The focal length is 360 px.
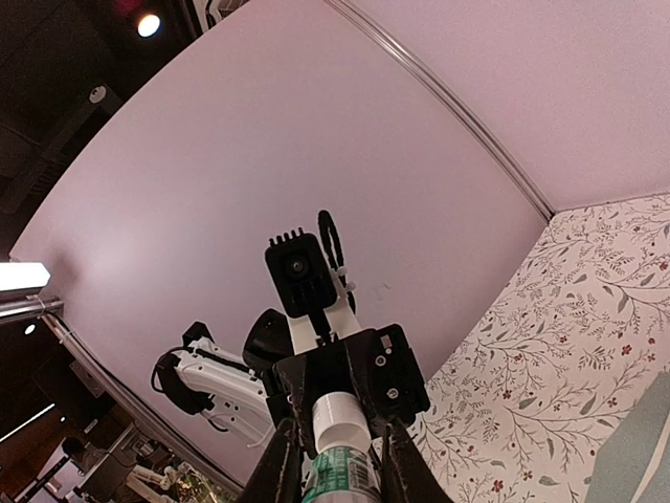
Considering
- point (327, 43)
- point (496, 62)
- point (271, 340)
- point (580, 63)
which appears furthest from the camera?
point (327, 43)

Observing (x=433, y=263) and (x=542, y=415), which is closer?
(x=542, y=415)

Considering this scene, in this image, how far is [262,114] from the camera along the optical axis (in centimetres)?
73.5

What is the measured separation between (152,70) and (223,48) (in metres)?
2.635

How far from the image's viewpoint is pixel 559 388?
415 millimetres

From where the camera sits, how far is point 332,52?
0.765m

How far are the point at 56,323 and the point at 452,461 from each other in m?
0.845

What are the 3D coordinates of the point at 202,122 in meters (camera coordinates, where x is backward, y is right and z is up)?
(-0.713, -0.294, 0.278)

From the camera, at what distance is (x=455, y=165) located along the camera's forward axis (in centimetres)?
80.6

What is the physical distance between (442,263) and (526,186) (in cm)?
31.1

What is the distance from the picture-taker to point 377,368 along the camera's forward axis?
208 mm

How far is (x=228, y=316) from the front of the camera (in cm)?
71.4

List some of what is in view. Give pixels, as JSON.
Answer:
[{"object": "envelope", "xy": [651, 461]}]

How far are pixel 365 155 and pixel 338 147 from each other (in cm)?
6.3

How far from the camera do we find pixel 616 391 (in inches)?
12.88

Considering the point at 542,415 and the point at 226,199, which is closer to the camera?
the point at 542,415

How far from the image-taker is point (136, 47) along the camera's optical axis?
7.956 ft

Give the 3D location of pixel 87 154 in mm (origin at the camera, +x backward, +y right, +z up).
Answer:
(-668, -576, 218)
